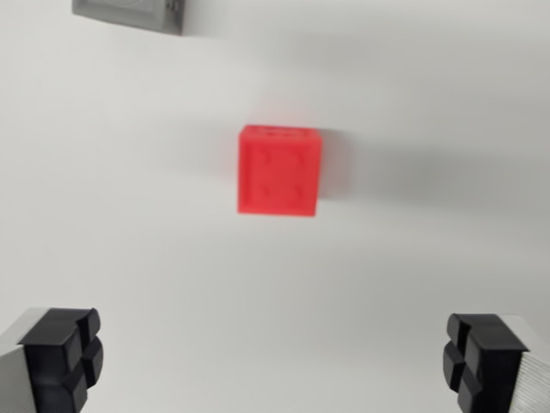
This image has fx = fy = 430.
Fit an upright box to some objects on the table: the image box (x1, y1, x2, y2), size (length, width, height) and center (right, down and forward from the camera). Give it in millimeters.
- red toy block: [238, 126, 322, 216]; [55, 52, 52]; [3, -28, 308] mm

